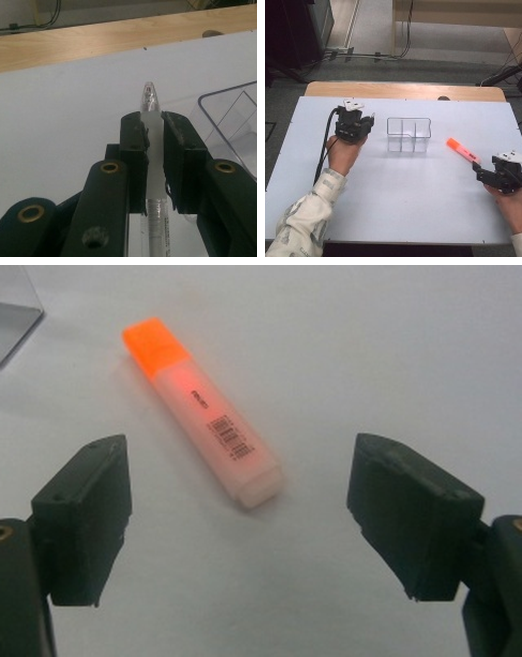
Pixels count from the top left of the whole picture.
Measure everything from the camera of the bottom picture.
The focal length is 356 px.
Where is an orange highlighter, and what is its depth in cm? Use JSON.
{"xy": [204, 412], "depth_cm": 16.0}
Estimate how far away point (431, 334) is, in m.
0.207
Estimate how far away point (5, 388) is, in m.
0.193
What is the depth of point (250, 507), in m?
0.148
